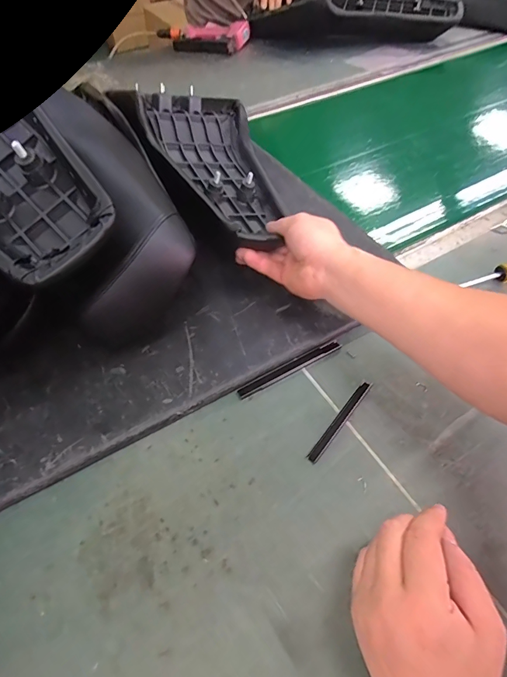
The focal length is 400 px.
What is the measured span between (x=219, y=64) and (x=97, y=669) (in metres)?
1.26

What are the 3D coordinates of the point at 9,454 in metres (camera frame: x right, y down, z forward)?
(-0.244, 0.116, 0.395)

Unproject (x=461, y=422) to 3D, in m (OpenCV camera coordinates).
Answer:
(0.215, 0.087, 0.409)

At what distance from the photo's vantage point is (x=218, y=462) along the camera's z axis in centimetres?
40.0

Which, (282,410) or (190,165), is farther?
(190,165)

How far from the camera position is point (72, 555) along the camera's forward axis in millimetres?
355

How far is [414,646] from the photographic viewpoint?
23.8cm

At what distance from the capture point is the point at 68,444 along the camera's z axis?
399mm

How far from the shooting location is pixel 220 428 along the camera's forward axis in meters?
0.42

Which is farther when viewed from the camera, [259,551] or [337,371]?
[337,371]

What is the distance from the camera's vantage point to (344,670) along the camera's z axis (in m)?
0.30

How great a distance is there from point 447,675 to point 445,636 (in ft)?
0.07

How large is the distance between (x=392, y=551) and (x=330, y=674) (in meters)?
0.11

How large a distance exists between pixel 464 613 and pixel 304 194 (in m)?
0.57

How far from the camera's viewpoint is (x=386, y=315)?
0.38m

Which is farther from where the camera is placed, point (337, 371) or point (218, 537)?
point (337, 371)

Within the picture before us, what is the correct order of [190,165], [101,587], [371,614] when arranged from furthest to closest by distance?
1. [190,165]
2. [101,587]
3. [371,614]

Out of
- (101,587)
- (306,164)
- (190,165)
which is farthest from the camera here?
(306,164)

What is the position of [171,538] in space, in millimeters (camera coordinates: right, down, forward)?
(-75, 181, 360)

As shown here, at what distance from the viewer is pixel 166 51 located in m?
1.14

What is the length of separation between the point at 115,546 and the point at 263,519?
0.14 m

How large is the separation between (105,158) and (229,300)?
0.701ft

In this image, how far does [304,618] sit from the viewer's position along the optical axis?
0.32 meters
